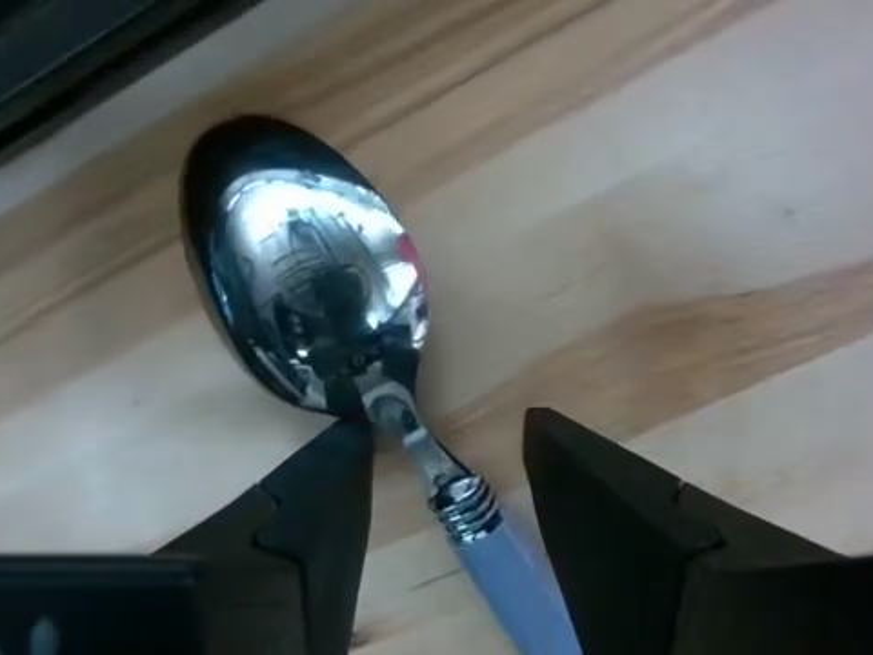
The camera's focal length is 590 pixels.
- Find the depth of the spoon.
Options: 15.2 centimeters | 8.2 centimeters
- 8.2 centimeters
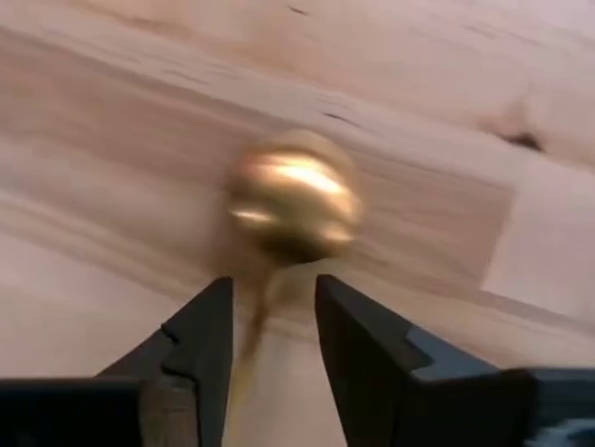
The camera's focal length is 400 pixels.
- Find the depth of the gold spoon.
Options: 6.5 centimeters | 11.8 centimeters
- 11.8 centimeters
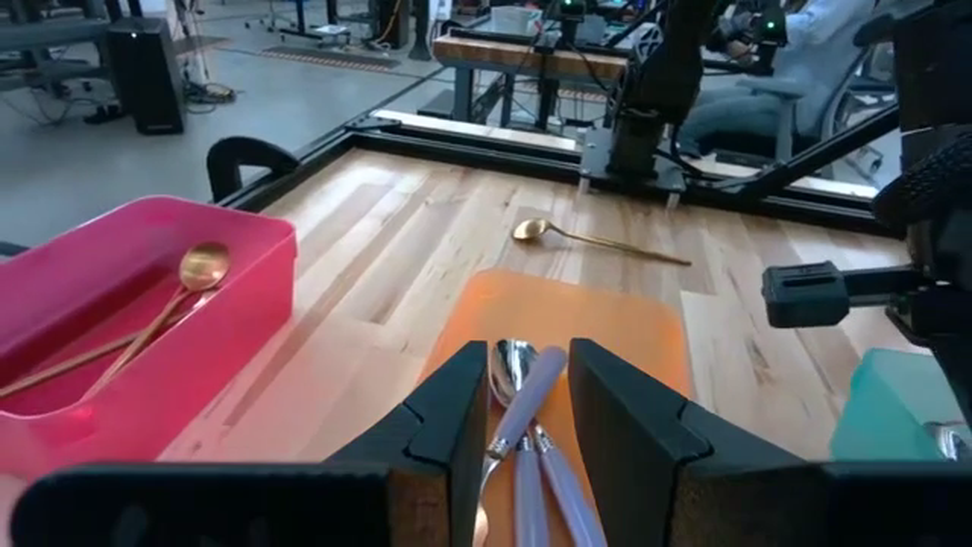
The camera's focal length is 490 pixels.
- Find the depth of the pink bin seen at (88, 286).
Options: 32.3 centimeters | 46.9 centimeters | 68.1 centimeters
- 32.3 centimeters
